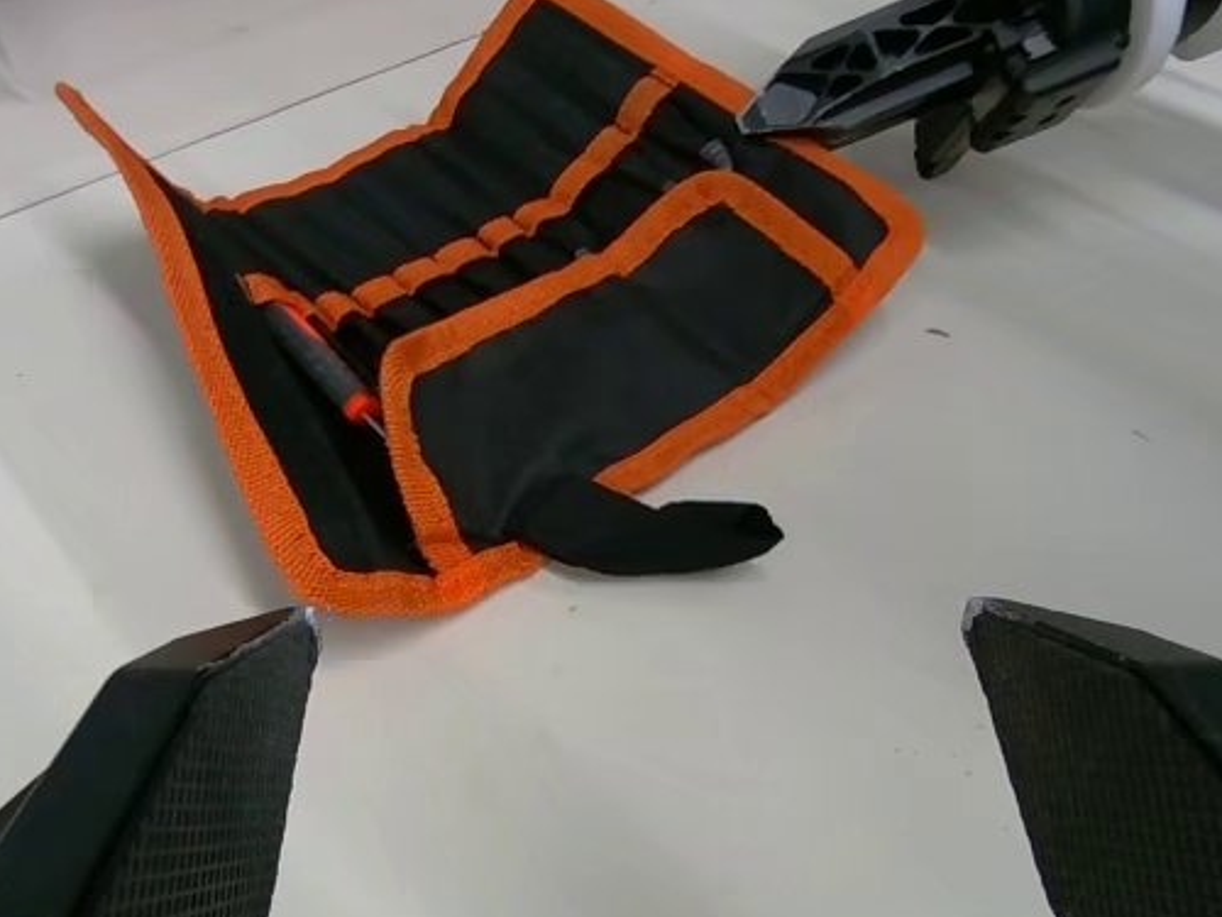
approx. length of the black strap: 2.3 inches
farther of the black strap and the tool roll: the tool roll
